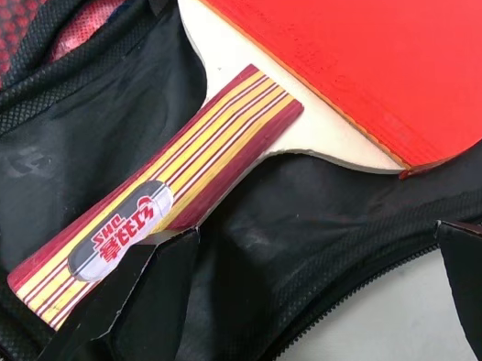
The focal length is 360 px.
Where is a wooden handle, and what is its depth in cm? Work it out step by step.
Location: (174, 191)
Endpoints: (33, 311), (285, 91)
Size in the image = √((285 - 33)² + (311 - 91)²) = 335 px
Actual size ≈ 10.3 cm
Distance from the camera = focal length × actual size / size in the image = 360 × 10.3 / 335 = 11.1 cm
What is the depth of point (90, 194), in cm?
12.3
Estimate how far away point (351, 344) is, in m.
0.126
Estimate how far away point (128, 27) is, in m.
0.144
